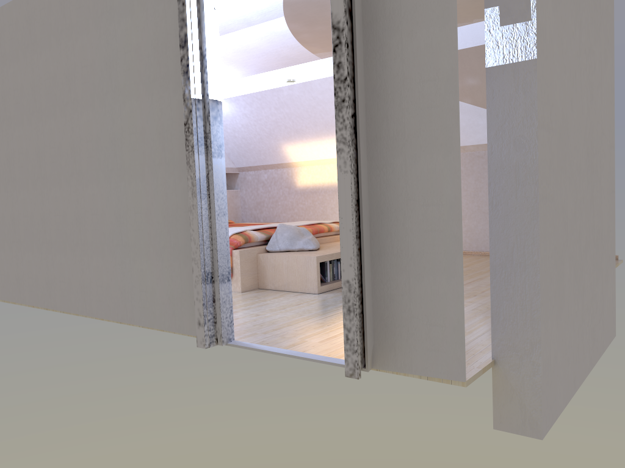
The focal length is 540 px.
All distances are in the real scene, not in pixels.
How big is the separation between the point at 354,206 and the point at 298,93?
194 inches

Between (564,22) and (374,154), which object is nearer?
(374,154)

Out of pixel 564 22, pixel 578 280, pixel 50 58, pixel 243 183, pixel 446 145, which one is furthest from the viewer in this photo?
pixel 243 183

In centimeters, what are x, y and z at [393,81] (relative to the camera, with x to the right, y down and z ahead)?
(34, -64, 227)

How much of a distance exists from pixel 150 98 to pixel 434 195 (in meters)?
1.93

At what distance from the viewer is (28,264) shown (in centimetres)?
436

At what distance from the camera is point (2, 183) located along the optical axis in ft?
14.9

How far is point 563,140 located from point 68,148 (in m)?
3.22

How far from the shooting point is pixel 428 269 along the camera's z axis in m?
2.24

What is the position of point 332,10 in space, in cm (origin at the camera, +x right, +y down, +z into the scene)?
(8, -92, 222)

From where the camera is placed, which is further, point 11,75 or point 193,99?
point 11,75

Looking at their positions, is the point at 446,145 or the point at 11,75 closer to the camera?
the point at 446,145

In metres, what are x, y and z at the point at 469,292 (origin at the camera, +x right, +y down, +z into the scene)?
(1.20, 0.45, 4.15)

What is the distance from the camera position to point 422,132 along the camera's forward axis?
2.21 metres

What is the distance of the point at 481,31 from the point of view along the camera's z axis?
5.23m

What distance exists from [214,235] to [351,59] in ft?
3.82

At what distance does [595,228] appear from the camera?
130 inches

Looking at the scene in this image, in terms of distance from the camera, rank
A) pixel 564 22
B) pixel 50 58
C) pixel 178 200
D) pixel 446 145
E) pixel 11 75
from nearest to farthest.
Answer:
1. pixel 446 145
2. pixel 564 22
3. pixel 178 200
4. pixel 50 58
5. pixel 11 75

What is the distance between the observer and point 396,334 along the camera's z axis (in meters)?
2.36

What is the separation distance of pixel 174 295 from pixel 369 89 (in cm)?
174

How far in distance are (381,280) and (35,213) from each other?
3111 mm

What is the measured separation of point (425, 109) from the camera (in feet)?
7.20

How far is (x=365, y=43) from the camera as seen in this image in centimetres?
234
